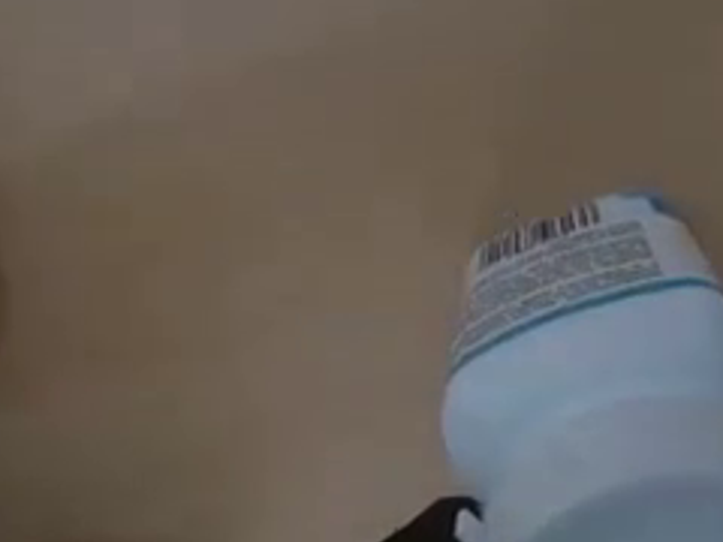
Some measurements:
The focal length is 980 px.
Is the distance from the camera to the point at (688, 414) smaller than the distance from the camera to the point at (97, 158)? Yes
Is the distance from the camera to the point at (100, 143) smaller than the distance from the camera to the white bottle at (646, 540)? No
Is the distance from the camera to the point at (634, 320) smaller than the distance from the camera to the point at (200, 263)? Yes
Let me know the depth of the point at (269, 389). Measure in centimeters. 17.8 centimeters
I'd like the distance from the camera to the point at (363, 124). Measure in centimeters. 16.0 centimeters
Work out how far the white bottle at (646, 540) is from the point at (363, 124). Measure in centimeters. 9.6 centimeters
